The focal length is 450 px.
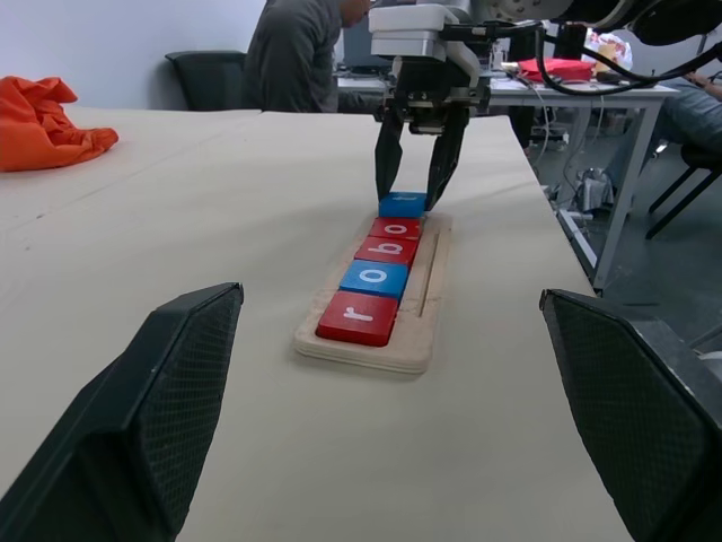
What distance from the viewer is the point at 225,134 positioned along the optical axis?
0.59 metres

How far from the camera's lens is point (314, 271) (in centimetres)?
25.2

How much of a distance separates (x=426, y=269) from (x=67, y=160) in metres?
0.41

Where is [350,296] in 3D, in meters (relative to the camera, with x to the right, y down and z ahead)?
(-0.005, 0.011, 0.206)

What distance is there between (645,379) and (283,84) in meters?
1.06

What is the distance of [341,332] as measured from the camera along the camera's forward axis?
0.601 ft

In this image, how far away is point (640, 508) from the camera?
2.65 inches

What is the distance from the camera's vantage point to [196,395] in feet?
0.24

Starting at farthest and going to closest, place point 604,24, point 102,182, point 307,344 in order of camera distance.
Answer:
point 102,182, point 604,24, point 307,344

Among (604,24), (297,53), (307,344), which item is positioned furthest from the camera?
(297,53)

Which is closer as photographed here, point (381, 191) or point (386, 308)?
point (386, 308)

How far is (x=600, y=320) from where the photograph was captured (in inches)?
3.10

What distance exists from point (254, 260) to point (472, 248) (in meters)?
0.13

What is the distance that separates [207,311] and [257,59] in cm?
111.8

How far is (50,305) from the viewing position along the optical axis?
220mm

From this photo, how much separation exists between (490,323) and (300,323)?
0.09 meters

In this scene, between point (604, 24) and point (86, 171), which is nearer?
point (604, 24)

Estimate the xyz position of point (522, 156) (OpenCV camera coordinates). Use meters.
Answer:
(0.175, -0.126, 0.478)

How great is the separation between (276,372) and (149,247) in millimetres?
155

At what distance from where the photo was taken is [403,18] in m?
0.24

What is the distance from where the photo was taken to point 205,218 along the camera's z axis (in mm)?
323

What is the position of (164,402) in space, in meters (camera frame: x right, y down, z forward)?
(-0.028, 0.019, 0.063)
